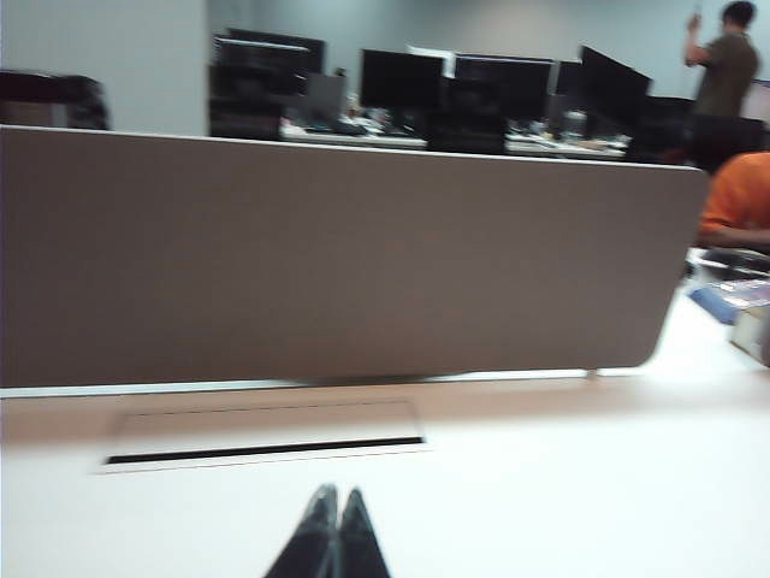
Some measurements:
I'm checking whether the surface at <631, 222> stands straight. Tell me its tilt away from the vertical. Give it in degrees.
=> 3
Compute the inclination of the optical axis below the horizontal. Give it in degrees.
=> 22
